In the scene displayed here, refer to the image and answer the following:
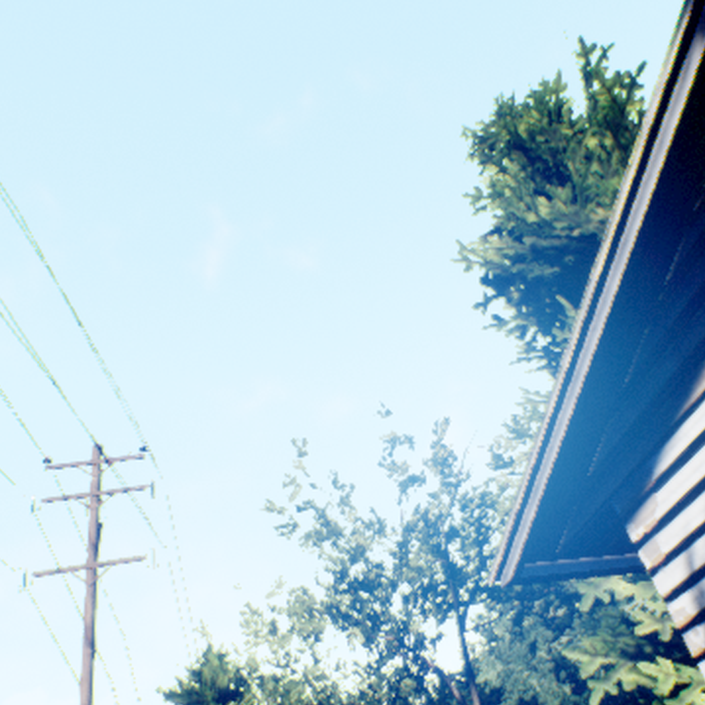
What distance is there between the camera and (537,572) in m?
5.52

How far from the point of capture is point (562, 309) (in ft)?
47.4

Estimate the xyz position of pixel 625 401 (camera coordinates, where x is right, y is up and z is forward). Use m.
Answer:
(2.22, -0.41, 4.94)

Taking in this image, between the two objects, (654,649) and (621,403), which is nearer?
(621,403)

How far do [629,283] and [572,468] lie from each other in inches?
65.6

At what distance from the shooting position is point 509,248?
1525 centimetres

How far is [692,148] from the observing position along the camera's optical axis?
14.1 feet

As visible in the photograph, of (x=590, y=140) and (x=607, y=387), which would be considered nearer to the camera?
(x=607, y=387)

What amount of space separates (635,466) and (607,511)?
0.62 meters

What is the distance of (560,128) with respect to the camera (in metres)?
15.2

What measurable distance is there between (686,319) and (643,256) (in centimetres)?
55

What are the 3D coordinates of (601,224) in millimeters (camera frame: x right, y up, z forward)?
(5530, 2699, 14097)

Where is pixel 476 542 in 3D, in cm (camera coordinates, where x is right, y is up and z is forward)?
(650, -1000, 3119)

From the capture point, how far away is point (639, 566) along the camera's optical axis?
5.87m

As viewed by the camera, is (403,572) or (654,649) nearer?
(654,649)

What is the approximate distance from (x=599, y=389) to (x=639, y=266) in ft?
3.26

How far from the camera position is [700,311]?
4.34m

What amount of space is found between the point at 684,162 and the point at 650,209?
408mm

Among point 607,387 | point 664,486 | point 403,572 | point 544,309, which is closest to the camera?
point 664,486

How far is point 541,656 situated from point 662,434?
48430 mm

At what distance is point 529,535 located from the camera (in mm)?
5238

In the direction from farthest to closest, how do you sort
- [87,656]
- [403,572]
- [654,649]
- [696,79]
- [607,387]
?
[403,572] > [87,656] > [654,649] > [607,387] > [696,79]

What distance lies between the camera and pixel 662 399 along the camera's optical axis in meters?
4.57
